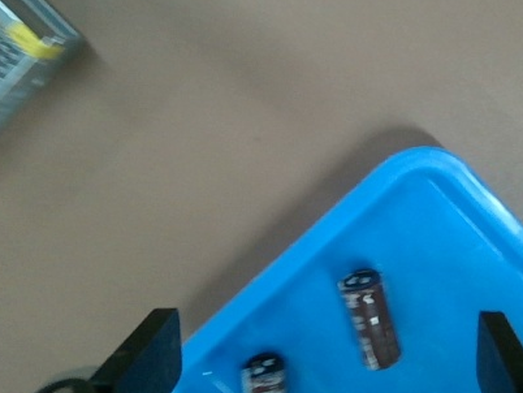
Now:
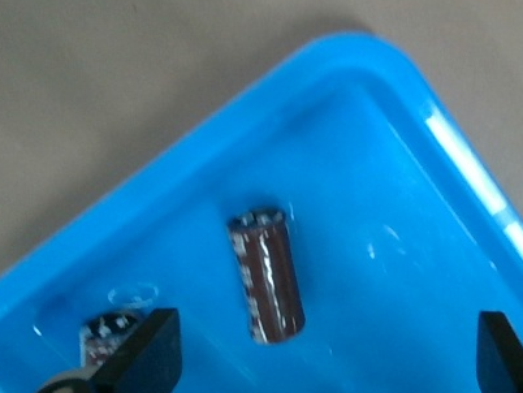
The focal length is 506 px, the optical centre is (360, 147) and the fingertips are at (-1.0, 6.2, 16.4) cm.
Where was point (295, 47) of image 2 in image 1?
[377, 163]
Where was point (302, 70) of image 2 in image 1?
[383, 178]
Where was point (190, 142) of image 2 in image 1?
[312, 236]
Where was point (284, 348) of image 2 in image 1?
[388, 371]
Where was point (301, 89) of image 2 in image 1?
[383, 190]
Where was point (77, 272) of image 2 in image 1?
[234, 333]
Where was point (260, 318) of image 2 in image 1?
[370, 352]
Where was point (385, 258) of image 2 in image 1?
[455, 296]
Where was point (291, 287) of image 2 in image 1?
[388, 326]
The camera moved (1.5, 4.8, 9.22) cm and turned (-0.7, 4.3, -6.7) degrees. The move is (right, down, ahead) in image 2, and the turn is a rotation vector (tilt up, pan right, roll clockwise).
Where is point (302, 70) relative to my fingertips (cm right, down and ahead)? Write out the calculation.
In image 1: (383, 178)
Lens distortion: small
Without the rotation = (383, 178) rotated by (0.7, -4.3, 6.7) degrees = (342, 172)
Shift in y = 172 − 70 = 102 px
Pixels from centre = 172 − 147 = 25 px
Depth = (focal length × move down − pixels from centre × move ahead) ÷ shift = (506 × 4.8 − 25 × 9.22) ÷ 102 = (2428.8 − 230.5) ÷ 102 = 2198.3 ÷ 102 = 21.6 cm
Right of the camera = (x − centre x) × depth ÷ focal length = (302 − 360) × 21.6 ÷ 506 = -2.5 cm
Down from the camera = (y − centre y) × depth ÷ focal length = (70 − 147) × 21.6 ÷ 506 = -3.3 cm
Offset = (right, down, depth) − fingertips = (-2.5, -3.3, 21.6) − (-1.0, 6.2, 16.4) = (-1.5, -9.5, 5.2) cm
If I closed now, would that point be between the fingertips? no
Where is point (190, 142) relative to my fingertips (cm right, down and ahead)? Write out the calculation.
In image 1: (312, 236)
Lens distortion: small
Without the rotation = (312, 236) rotated by (0.7, -4.3, 6.7) degrees = (264, 222)
Shift in y = 222 − 142 = 80 px
Pixels from centre = 222 − 147 = 75 px
Depth = (focal length × move down − pixels from centre × move ahead) ÷ shift = (506 × 4.8 − 75 × 9.22) ÷ 80 = (2428.8 − 691.5) ÷ 80 = 1737.3 ÷ 80 = 21.7 cm
Right of the camera = (x − centre x) × depth ÷ focal length = (190 − 360) × 21.7 ÷ 506 = -7.3 cm
Down from the camera = (y − centre y) × depth ÷ focal length = (142 − 147) × 21.7 ÷ 506 = -0.2 cm
Offset = (right, down, depth) − fingertips = (-7.3, -0.2, 21.7) − (-1.0, 6.2, 16.4) = (-6.3, -6.4, 5.3) cm
If I closed now, would that point be between the fingertips? no
